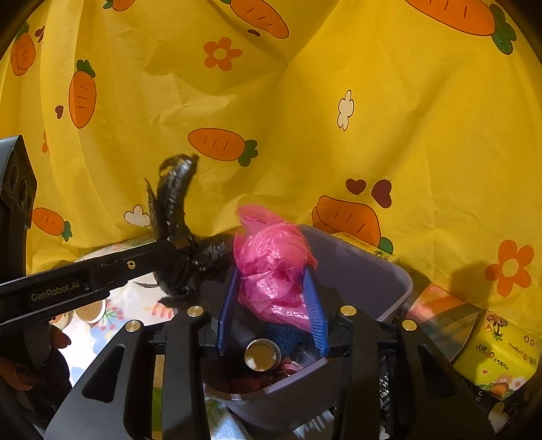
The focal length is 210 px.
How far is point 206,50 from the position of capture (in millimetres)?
320

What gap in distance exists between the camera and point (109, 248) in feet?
1.366

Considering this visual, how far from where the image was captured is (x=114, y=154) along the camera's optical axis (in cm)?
33.2

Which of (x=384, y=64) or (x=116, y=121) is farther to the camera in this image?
(x=116, y=121)

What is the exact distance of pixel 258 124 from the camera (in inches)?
17.75

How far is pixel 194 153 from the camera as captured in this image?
1.480 feet

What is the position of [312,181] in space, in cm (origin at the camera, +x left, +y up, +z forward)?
(-9.2, 8.5, 44.0)

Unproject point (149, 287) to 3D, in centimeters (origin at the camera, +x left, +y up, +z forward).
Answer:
(20.9, -11.4, 30.8)

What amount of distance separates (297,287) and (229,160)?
42.3 cm

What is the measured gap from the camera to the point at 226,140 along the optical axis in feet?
1.479

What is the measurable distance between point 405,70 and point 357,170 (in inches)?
7.18

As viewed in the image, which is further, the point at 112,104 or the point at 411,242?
the point at 112,104

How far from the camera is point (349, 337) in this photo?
2.58 inches

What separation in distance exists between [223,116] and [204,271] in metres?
0.389

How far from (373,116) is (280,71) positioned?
271mm

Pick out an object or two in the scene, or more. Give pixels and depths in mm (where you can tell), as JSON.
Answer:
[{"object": "yellow tissue pack", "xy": [498, 355]}, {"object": "grey-purple bin", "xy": [390, 274], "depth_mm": 208}, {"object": "small round metal cap", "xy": [261, 357]}, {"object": "pink plastic bag", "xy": [271, 267], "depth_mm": 107}]

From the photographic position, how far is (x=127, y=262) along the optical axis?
0.098 metres
